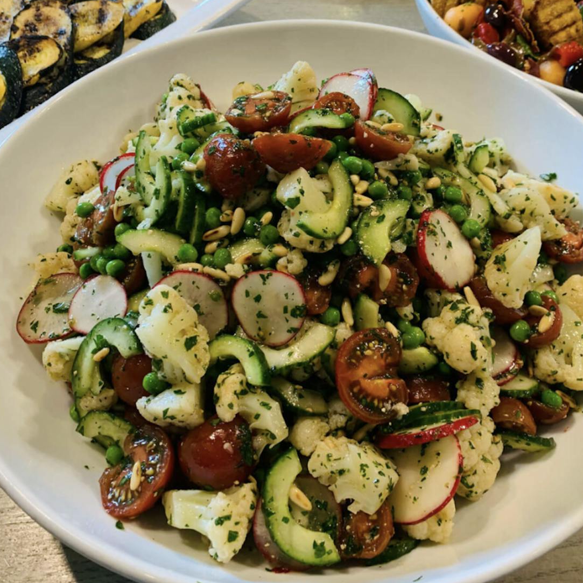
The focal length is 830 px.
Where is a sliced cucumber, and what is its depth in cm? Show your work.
Position in the image: (286, 520)
Endpoints: (271, 466), (315, 567)
Apparent span = sqrt((315 - 271)**2 + (567 - 466)**2) = 110 px
Real span ~ 3.7 cm
Distance from the camera = focal length * real span / apparent span = 830 * 3.7 / 110 = 27.9 cm
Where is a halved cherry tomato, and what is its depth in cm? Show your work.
Position in the image: (150, 476)
Endpoints: (113, 516), (163, 431)
Apparent span = sqrt((163 - 113)**2 + (516 - 431)**2) = 99 px
Real span ~ 3.5 cm
Distance from the camera = focal length * real span / apparent span = 830 * 3.5 / 99 = 29.3 cm
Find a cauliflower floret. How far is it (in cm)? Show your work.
Position in the image: (173, 335)
Endpoints: (152, 289), (196, 383)
Apparent span = sqrt((196 - 152)**2 + (383 - 289)**2) = 104 px
Real span ~ 3.7 cm
Distance from the camera = focal length * real span / apparent span = 830 * 3.7 / 104 = 29.5 cm
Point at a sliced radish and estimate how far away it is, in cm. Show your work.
Position in the image: (425, 479)
Endpoints: (398, 522), (452, 436)
Apparent span = sqrt((452 - 398)**2 + (522 - 436)**2) = 102 px
Real span ~ 3.6 cm
Distance from the camera = focal length * real span / apparent span = 830 * 3.6 / 102 = 29.3 cm
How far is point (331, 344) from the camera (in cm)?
31.0
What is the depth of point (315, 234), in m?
0.32
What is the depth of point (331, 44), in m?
0.45
